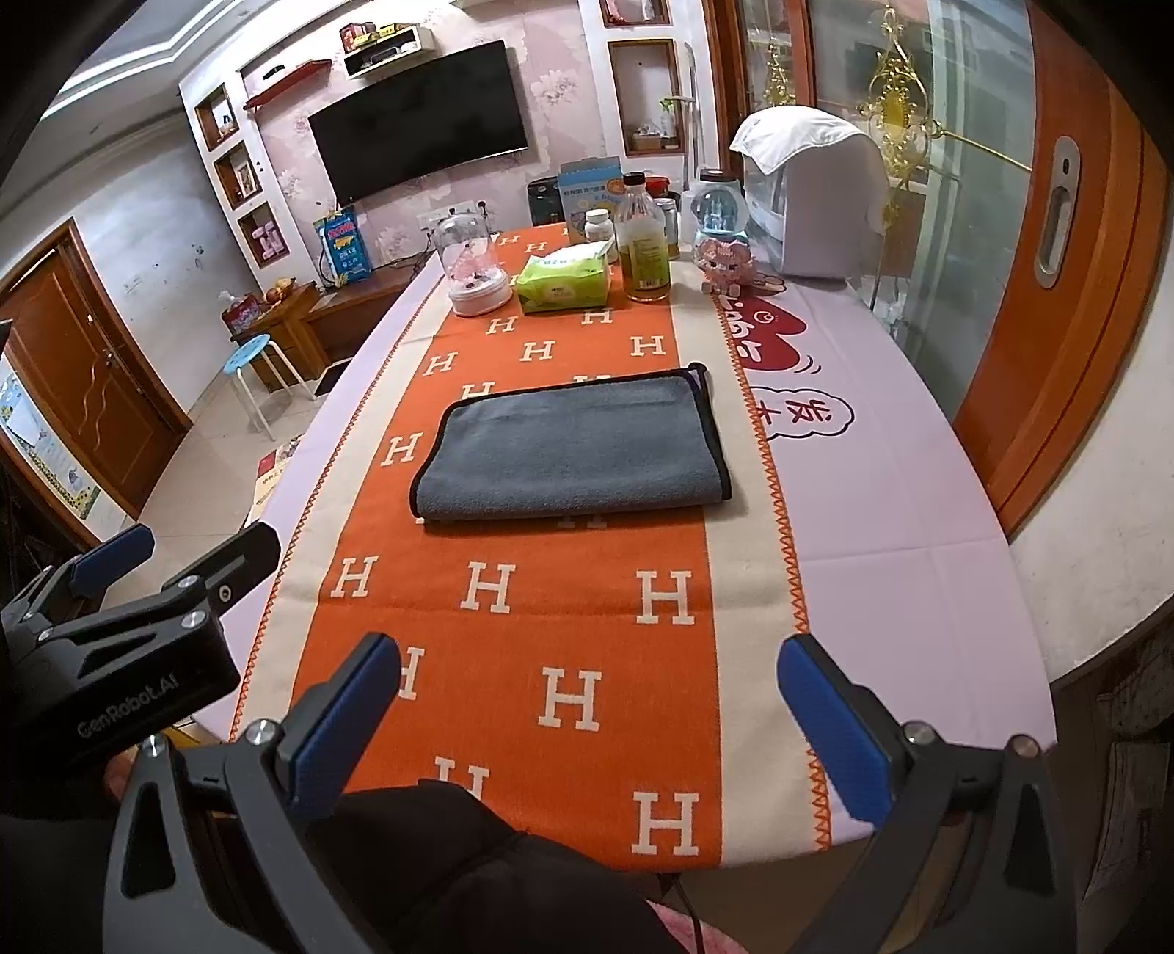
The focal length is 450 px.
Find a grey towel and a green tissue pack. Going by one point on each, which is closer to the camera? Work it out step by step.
Grey towel: pixel (609, 445), depth ≈ 44.8 cm
Green tissue pack: pixel (564, 279), depth ≈ 61.3 cm
Compare the depths: 44.8 < 61.3
Closer to the camera: grey towel
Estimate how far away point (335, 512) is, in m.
0.47
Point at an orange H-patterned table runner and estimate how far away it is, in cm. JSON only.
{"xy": [588, 667], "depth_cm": 32.6}
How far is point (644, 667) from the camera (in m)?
0.32
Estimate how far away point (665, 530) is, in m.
0.39
